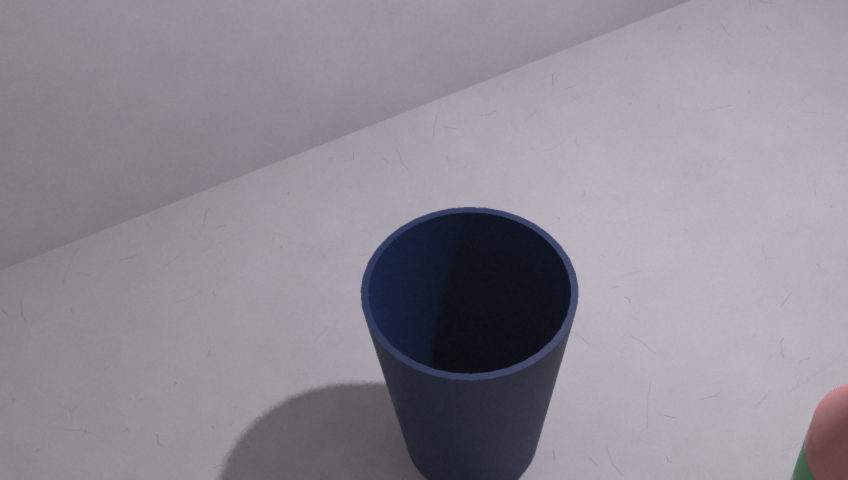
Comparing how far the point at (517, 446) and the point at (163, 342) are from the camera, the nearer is the point at (517, 446).
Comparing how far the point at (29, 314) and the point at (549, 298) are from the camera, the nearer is the point at (549, 298).
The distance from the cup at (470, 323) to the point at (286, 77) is 18.0 cm.
